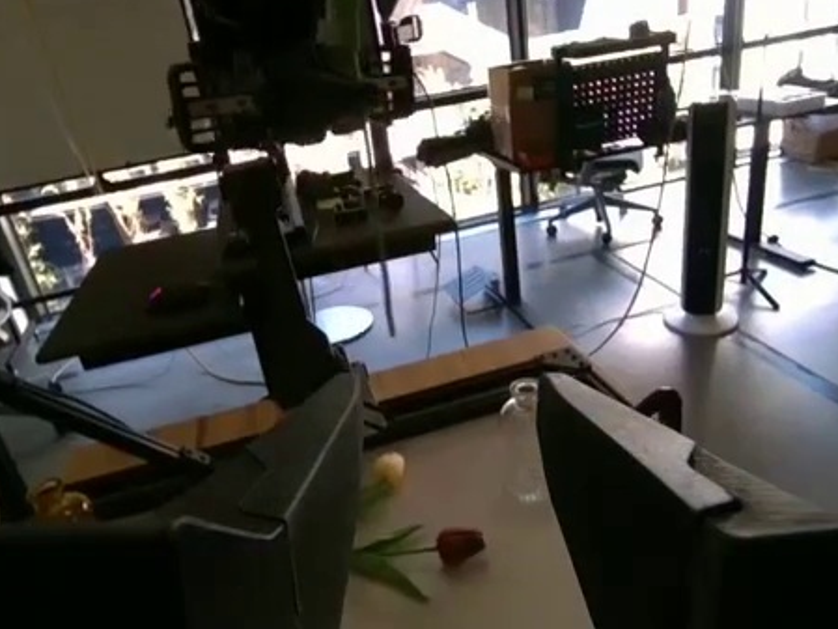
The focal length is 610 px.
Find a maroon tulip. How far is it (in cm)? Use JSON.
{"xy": [458, 540], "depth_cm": 58.5}
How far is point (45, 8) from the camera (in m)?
2.773
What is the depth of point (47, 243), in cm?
321.4
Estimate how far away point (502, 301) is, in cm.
302.4
